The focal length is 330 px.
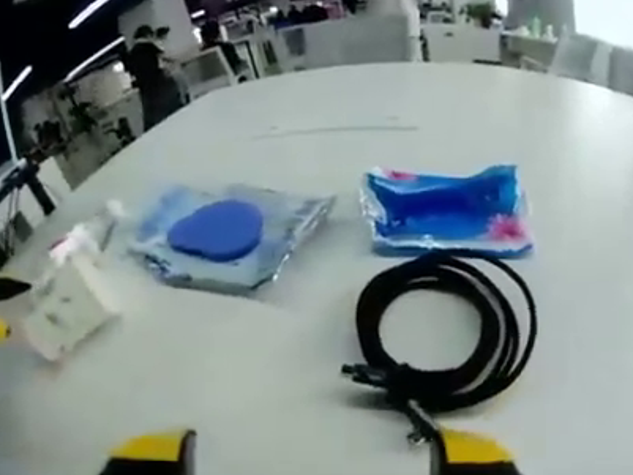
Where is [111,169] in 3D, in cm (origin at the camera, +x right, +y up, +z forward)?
(-47.3, 17.7, 65.8)

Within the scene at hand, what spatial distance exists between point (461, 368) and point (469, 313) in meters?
0.05

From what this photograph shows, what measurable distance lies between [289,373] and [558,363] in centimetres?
16.6

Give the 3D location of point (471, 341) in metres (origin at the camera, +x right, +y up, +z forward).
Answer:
(0.093, -0.059, 0.176)

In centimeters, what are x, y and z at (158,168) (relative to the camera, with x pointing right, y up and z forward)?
(-28.1, 13.4, 54.3)

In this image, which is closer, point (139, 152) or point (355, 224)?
point (355, 224)

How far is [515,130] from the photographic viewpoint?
1.325ft

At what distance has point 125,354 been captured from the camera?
8.62 inches

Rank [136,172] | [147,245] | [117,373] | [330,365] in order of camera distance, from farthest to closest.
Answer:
[136,172], [147,245], [117,373], [330,365]

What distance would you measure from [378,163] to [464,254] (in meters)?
0.18

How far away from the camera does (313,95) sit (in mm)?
687

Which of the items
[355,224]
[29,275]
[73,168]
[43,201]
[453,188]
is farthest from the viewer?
[73,168]

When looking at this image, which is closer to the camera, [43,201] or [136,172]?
[136,172]

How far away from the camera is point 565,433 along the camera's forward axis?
0.12 m

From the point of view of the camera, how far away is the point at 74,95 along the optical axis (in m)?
3.88

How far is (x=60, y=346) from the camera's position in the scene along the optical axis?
0.21 metres

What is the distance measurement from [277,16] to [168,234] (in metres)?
3.66

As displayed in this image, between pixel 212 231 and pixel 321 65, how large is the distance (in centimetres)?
119.7

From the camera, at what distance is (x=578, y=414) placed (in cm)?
12.0

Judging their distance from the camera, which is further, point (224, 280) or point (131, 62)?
point (131, 62)

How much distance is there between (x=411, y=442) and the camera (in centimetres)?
13.7

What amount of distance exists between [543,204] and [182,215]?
37.3cm

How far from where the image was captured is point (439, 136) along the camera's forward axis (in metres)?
0.41
